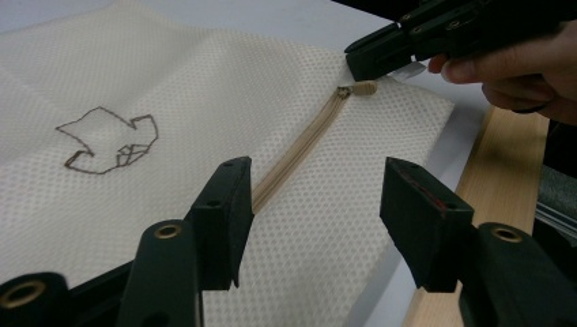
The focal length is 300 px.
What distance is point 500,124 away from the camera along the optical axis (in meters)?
0.27

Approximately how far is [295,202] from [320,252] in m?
0.03

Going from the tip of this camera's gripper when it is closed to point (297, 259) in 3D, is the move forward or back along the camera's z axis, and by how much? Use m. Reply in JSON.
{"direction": "forward", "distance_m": 0.045}

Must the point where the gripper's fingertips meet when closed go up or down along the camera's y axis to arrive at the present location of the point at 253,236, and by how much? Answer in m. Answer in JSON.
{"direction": "down", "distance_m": 0.033}

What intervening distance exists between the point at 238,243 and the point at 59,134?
0.19 meters

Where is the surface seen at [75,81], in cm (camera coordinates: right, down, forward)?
(-17.4, -6.8, 23.9)

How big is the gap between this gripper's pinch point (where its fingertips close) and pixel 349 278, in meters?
0.07

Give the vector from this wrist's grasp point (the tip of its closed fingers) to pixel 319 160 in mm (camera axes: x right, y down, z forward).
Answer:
(11, -10, 84)

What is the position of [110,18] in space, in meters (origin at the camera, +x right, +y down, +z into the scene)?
(-0.189, -0.154, 0.311)

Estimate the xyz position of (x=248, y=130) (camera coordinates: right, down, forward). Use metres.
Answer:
(-0.029, -0.025, 0.216)

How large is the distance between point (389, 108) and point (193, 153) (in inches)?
5.66

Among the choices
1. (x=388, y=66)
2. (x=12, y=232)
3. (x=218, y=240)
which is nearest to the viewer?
(x=218, y=240)

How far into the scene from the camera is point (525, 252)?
0.200 feet

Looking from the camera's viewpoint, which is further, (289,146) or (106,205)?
(289,146)

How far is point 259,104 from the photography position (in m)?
0.23

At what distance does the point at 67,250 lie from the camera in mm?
150

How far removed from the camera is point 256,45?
25.2 centimetres

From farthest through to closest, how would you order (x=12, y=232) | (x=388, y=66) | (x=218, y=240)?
(x=388, y=66)
(x=12, y=232)
(x=218, y=240)

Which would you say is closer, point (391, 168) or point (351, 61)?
point (391, 168)

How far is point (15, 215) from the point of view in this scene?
157 mm

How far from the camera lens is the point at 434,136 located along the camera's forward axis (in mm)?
207

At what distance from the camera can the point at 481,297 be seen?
0.208 feet

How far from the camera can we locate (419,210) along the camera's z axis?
7.9cm

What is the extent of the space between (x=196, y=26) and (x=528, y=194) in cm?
34.7

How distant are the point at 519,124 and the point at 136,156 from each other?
322mm

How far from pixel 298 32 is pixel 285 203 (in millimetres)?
247

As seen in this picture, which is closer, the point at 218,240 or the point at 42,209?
the point at 218,240
